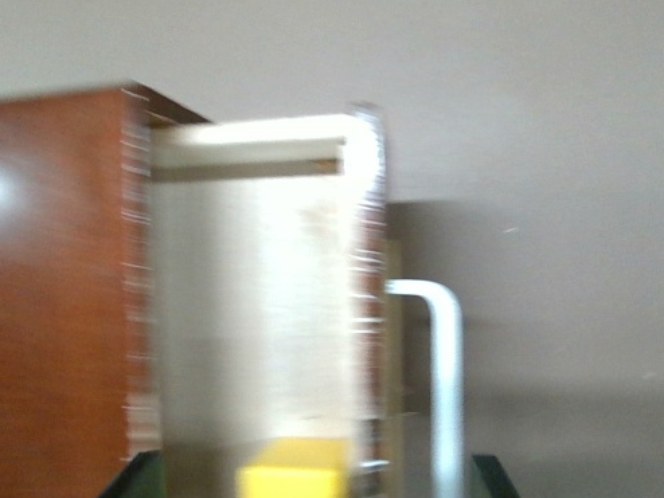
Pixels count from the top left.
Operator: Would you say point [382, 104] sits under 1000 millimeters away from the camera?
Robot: yes
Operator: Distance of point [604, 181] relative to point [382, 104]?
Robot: 178 millimeters
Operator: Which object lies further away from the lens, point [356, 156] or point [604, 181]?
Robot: point [604, 181]
